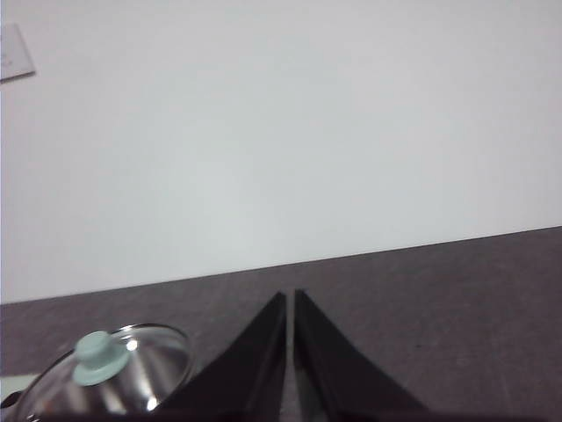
Operator: Which one is more distant from the lens: the round lid @ x=110, y=382 or the surface at x=409, y=291? Return JSON.
Robot: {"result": "surface at x=409, y=291"}
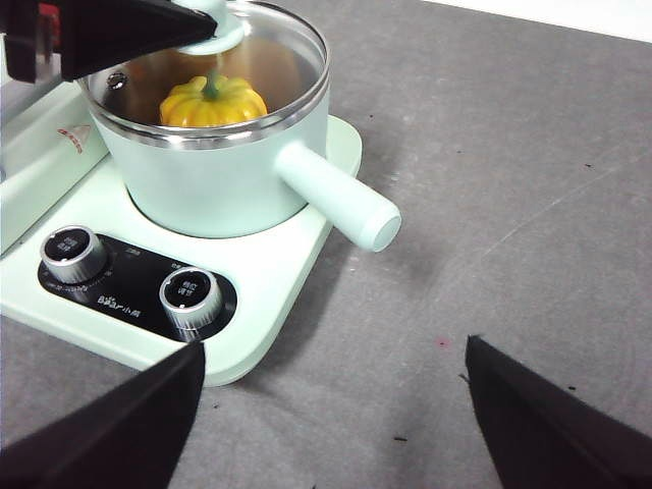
Operator: Which one is more distant from the lens: the small steamer @ x=225, y=173 or the yellow pumpkin @ x=212, y=102? Return JSON.
Robot: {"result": "yellow pumpkin"}
